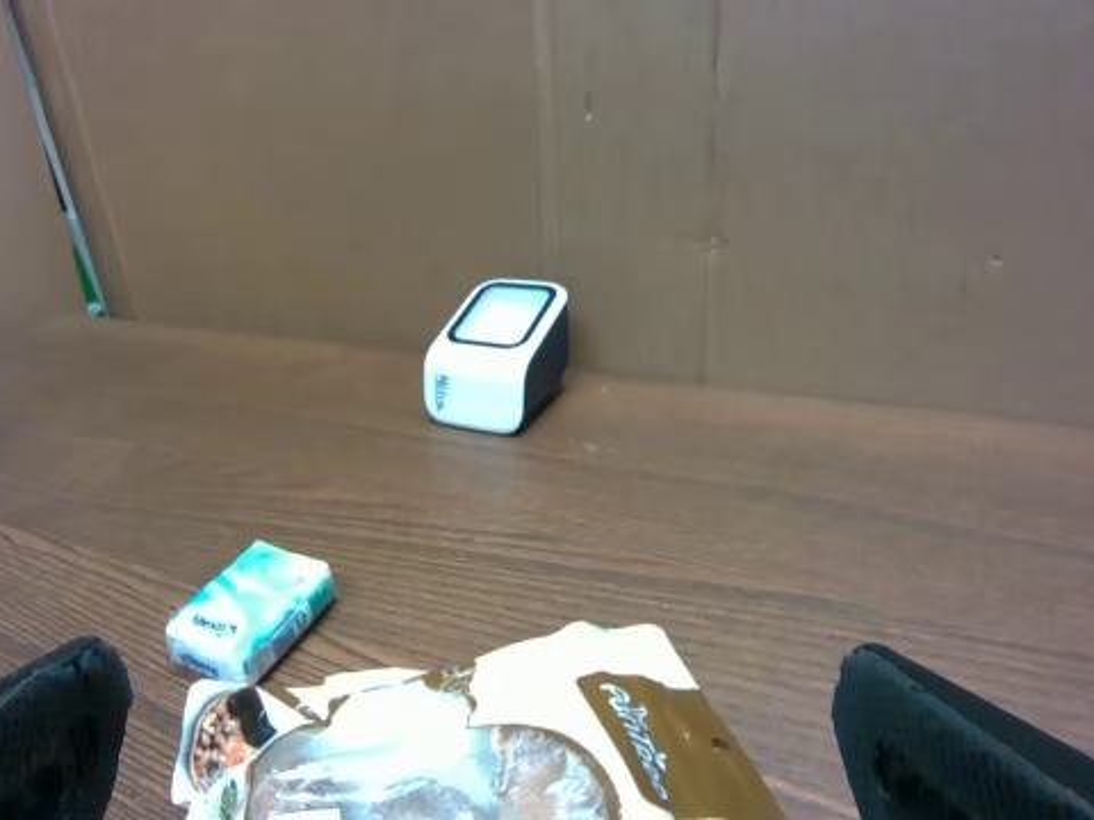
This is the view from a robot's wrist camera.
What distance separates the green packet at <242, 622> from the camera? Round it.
35 centimeters

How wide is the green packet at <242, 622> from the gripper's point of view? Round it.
8 centimeters

